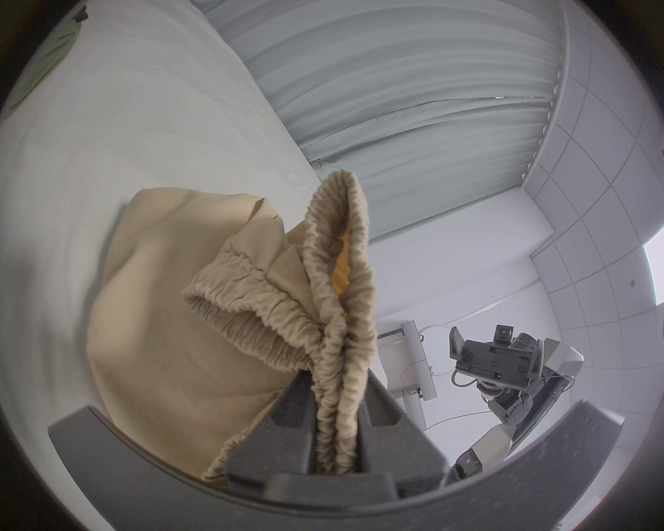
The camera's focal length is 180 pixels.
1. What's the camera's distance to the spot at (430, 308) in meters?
Somewhere near 2.08 m.
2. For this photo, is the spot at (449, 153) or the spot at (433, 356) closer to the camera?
That's the spot at (449, 153).
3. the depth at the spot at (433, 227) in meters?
It's roughly 1.96 m from the lens.
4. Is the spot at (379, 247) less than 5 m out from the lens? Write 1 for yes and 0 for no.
1
